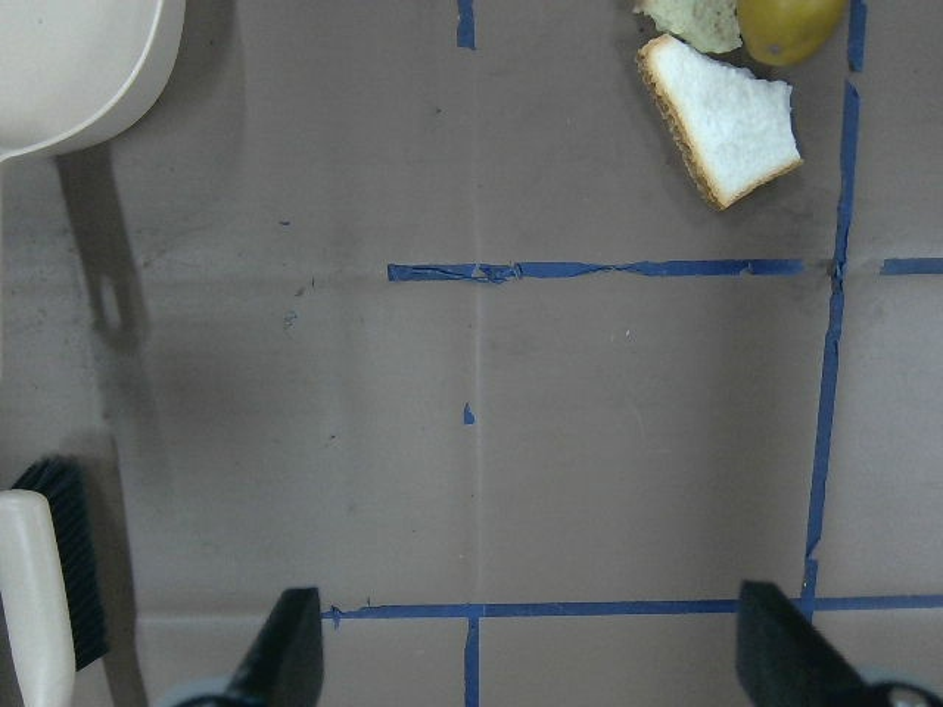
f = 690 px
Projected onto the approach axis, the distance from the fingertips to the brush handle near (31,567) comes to 24.7 centimeters.
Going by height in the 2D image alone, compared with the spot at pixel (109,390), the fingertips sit lower.
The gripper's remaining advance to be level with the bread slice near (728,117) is 26.9 centimeters.
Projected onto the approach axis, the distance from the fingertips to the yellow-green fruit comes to 23.2 centimeters.
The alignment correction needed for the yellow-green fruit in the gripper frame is 15.4 centimeters to the right and 20.7 centimeters up.
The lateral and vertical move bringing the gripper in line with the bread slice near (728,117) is 13.9 centimeters to the right and 17.0 centimeters up.
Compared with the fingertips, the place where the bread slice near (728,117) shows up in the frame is higher.
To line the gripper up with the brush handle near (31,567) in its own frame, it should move 28.4 centimeters to the left and 10.2 centimeters down.
